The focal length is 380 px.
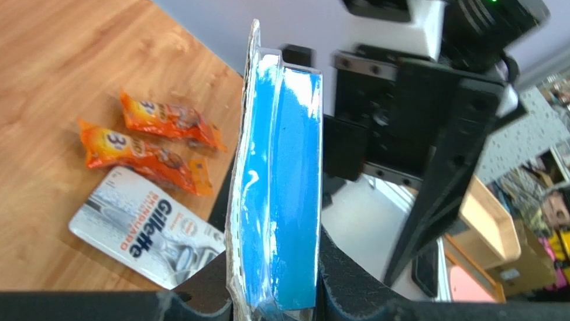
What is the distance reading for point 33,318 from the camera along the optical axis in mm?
32

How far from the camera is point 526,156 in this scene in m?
2.382

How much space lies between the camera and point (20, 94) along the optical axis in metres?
0.426

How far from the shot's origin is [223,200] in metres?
0.559

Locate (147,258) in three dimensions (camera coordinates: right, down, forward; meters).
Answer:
(-0.150, 0.106, 0.409)

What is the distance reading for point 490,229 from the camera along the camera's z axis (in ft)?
4.529

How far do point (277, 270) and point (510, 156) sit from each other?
2.703m

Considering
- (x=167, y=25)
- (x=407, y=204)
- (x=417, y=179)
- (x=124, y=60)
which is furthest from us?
(x=407, y=204)

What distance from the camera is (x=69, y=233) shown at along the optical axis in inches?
15.34

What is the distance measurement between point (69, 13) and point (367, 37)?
474 mm

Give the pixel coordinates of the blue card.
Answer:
(278, 180)

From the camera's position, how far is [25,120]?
0.416 metres

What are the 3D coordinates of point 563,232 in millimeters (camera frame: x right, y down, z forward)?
(2513, 654, 3376)

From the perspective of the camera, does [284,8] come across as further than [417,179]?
Yes

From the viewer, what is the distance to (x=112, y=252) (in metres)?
0.387

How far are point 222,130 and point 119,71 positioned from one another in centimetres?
17.4

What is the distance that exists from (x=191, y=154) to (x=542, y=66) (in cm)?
63.5

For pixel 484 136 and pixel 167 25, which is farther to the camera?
pixel 167 25
